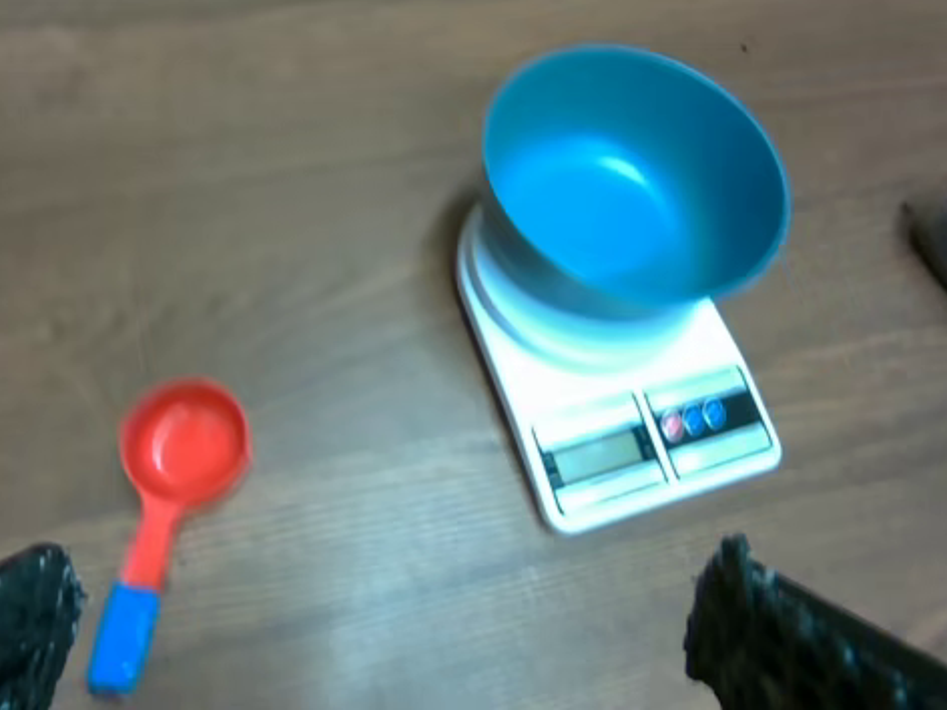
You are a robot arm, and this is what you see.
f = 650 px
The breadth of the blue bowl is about 0.159m.
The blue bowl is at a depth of 0.412m.
